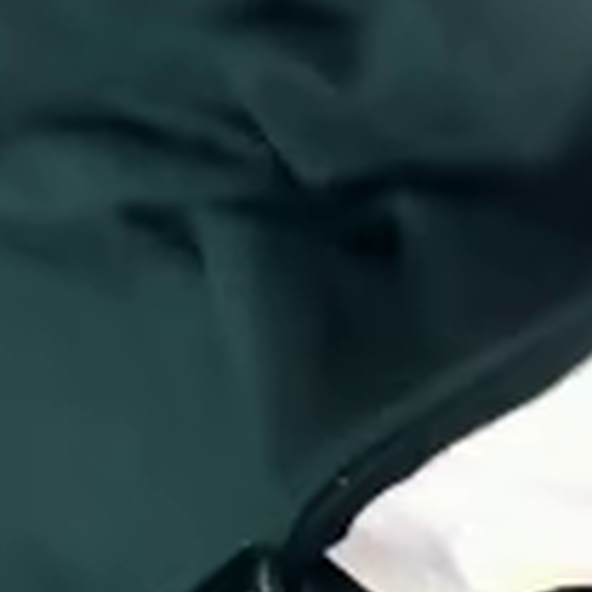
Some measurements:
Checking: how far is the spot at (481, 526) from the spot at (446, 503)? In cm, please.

My estimate is 1.2 centimeters.

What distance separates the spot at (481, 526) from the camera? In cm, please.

Roughly 36.7 centimeters.

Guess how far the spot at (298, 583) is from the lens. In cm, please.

I'd estimate 14.9 centimeters.

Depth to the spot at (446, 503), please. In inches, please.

That's 14.6 inches.

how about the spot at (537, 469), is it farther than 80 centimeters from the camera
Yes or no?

no

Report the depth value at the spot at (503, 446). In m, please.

Roughly 0.360 meters from the viewpoint.

